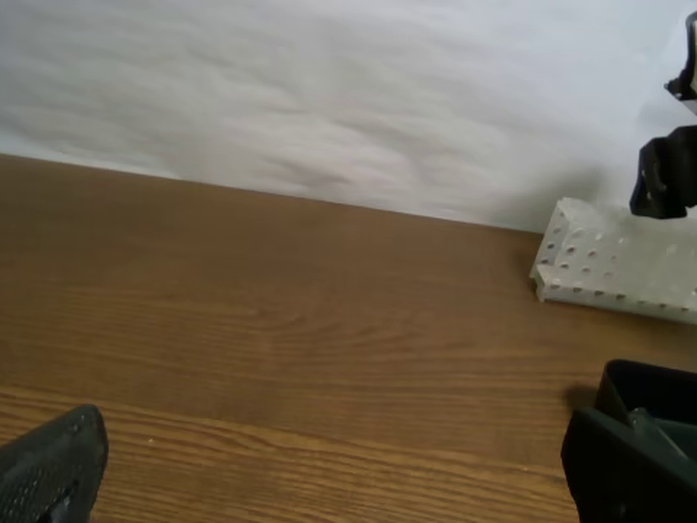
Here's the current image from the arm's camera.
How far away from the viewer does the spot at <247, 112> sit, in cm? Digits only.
59.0
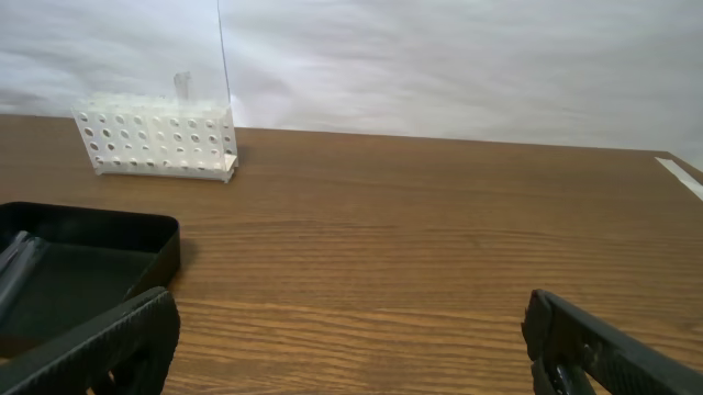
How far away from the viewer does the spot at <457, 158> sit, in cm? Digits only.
57.0
